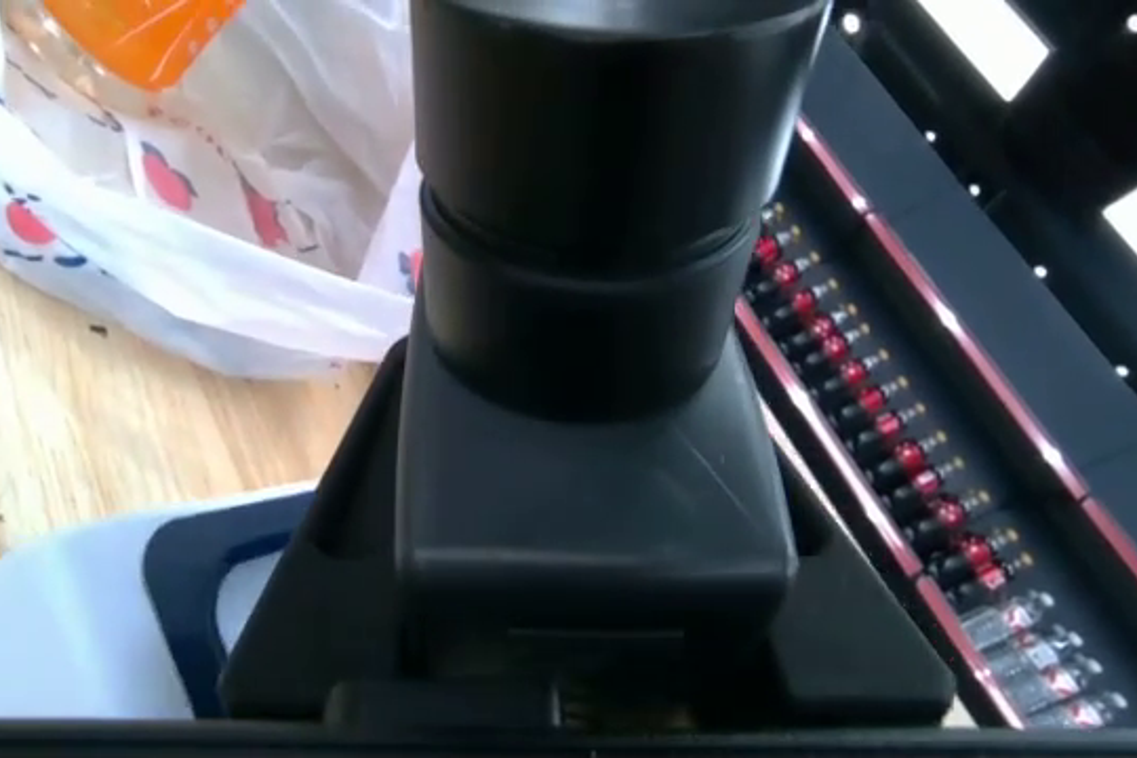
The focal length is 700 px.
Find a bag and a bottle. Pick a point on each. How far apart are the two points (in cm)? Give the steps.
Bag: at (285, 114), depth ≈ 44.9 cm
Bottle: at (996, 622), depth ≈ 159.3 cm
Offset in the image plane ≈ 148.3 cm
Depth offset = 159.3 - 44.9 = 114.4 cm
Distance = √(offset in the image plane² + depth offset²) = √(148.3² + 114.4²) = 187.3 cm
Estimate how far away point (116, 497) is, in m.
0.200
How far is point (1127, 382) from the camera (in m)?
1.692
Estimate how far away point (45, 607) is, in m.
0.114
